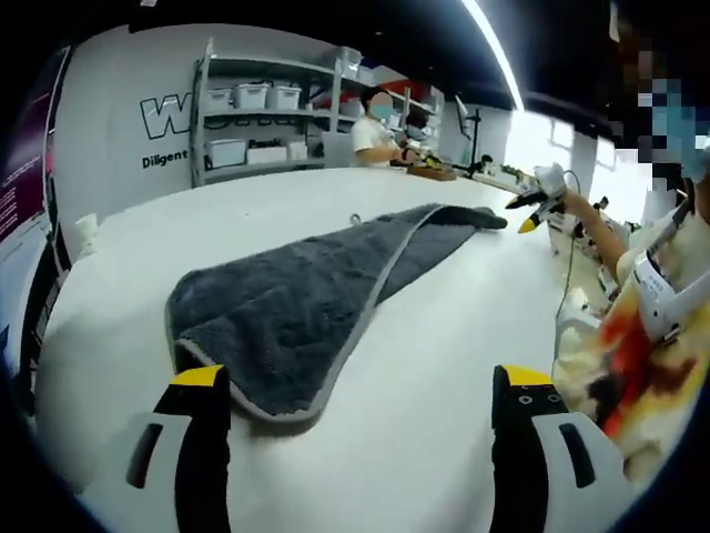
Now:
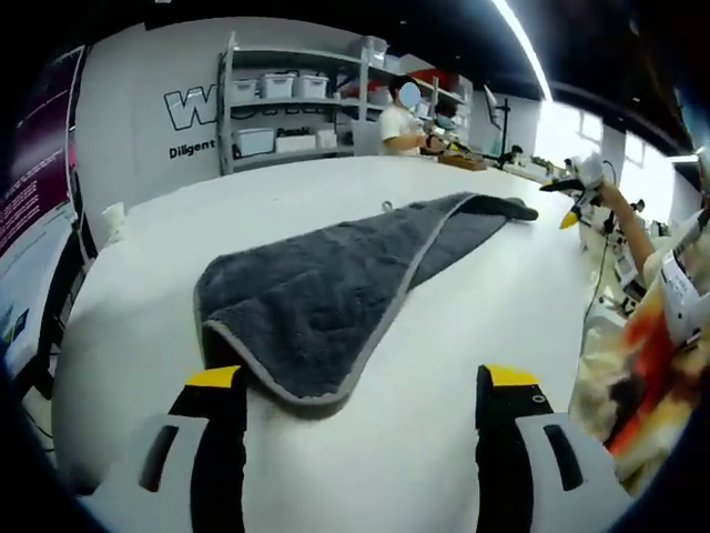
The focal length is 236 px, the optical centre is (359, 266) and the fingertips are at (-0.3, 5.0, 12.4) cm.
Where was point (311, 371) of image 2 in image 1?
[283, 389]
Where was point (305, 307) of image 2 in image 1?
[274, 323]
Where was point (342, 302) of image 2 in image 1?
[310, 318]
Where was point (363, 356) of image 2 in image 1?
[333, 372]
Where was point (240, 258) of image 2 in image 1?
[208, 274]
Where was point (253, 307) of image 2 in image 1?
[222, 325]
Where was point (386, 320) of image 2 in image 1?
[355, 335]
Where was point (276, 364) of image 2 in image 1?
[247, 382]
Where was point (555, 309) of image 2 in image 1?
[525, 315]
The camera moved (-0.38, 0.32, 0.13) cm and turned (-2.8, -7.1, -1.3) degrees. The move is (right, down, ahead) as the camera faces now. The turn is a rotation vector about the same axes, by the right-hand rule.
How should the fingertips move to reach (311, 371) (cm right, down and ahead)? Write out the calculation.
Match in image 1: (283, 389)
Lens distortion: too large to triangulate
Estimated depth ≈ 15.1 cm
Right of the camera ≈ -3.3 cm
Down from the camera ≈ 7.4 cm
Offset = (right, down, depth) − fingertips = (-3.3, 7.4, 15.1) − (-0.3, 5.0, 12.4) = (-3.0, 2.4, 2.7) cm
Between the fingers? no
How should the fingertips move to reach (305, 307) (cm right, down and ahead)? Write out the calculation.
Match in image 1: (274, 323)
Lens distortion: small
Corrected for the turn = (274, 323) rotated by (2.8, 7.1, 1.3) degrees = (305, 308)
Shift in y = 308 − 307 = 1 px, too small to triangulate
Estimated depth ≈ 18.8 cm
Right of the camera = (x − centre x) × depth ÷ focal length = (305 − 359) × 18.8 ÷ 236 = -4.3 cm
Down from the camera = (y − centre y) × depth ÷ focal length = (307 − 266) × 18.8 ÷ 236 = 3.3 cm
Offset = (right, down, depth) − fingertips = (-4.3, 3.3, 18.8) − (-0.3, 5.0, 12.4) = (-4.0, -1.7, 6.4) cm
Between the fingers? no
